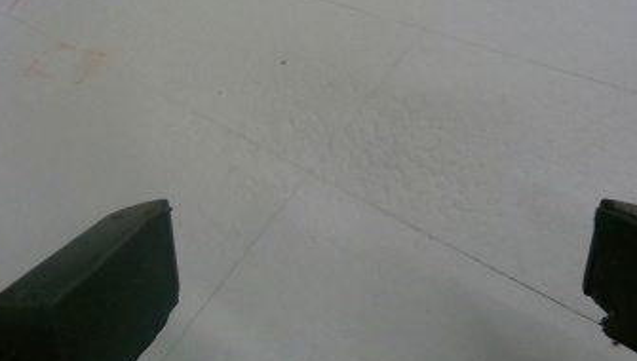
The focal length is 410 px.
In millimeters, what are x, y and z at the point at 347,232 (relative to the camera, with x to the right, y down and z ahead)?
(11, 19, 152)

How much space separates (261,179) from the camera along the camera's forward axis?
0.172 meters

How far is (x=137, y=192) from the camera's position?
18.3 cm

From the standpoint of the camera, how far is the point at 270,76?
0.665 ft

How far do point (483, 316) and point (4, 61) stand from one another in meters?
0.293

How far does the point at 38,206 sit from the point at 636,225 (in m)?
0.218

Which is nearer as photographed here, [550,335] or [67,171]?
[550,335]

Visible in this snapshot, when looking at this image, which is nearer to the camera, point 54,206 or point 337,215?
point 337,215

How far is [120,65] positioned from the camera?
23.1 cm

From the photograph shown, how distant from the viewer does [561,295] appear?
0.125 metres

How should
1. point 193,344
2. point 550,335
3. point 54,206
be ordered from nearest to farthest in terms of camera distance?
point 550,335, point 193,344, point 54,206

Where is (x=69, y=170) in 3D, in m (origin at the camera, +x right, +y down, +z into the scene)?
(-0.115, -0.005, 0.198)

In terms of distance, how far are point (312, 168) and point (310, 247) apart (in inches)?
1.37

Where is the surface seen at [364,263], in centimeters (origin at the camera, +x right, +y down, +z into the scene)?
(1.6, 2.9, 14.5)

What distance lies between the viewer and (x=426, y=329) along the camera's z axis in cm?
12.9

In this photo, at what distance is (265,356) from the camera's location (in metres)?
0.135

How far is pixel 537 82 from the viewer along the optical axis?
0.169m

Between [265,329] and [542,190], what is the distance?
10.9 centimetres

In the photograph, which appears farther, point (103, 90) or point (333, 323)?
point (103, 90)

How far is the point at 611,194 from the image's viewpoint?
0.138m

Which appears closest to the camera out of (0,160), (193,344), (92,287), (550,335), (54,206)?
(92,287)

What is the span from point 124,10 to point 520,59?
228 millimetres

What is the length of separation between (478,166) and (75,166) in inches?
7.06
